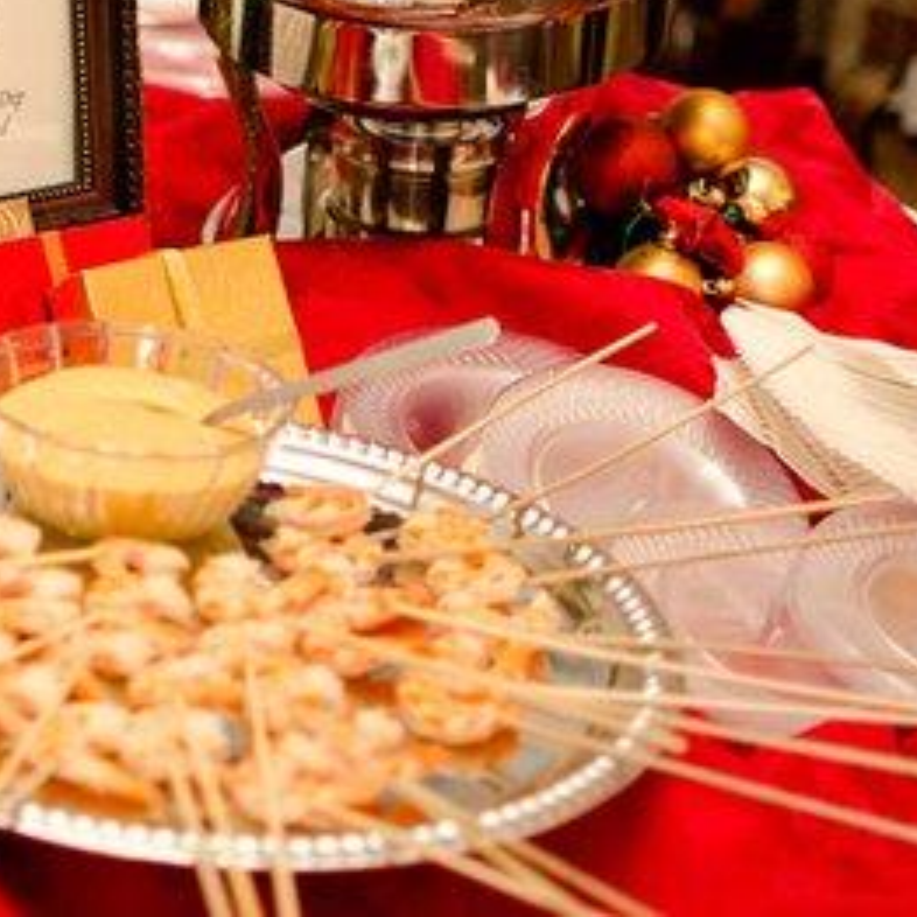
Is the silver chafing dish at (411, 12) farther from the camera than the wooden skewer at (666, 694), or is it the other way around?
the silver chafing dish

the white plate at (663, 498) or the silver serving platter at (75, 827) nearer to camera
the silver serving platter

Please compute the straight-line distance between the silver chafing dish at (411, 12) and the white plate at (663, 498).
27.2 cm

